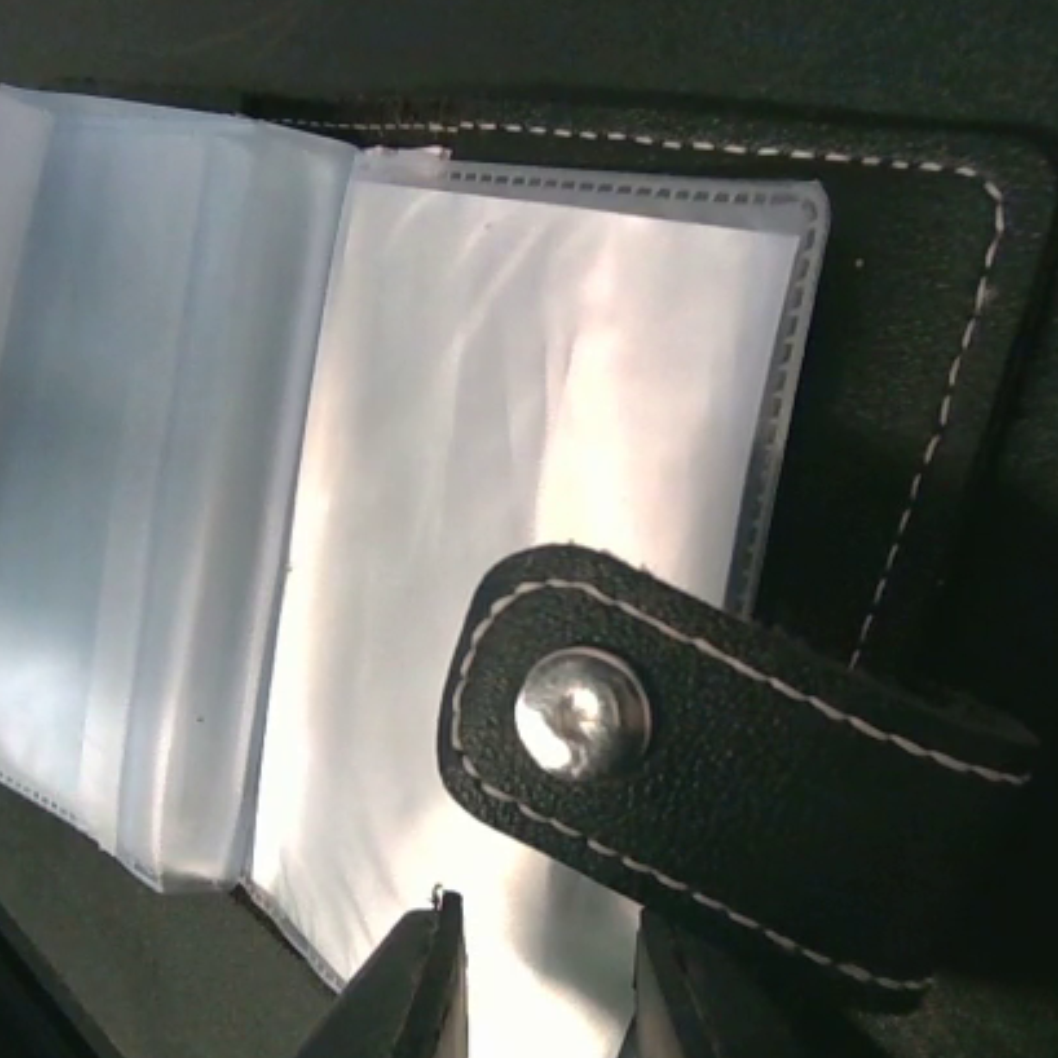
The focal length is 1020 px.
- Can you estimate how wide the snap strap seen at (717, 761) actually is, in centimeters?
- 2 cm
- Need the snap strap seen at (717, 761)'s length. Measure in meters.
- 0.04 m
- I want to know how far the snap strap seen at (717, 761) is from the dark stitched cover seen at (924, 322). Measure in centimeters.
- 4 cm
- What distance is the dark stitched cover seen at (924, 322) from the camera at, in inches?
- 3 in
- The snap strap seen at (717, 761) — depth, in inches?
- 3 in
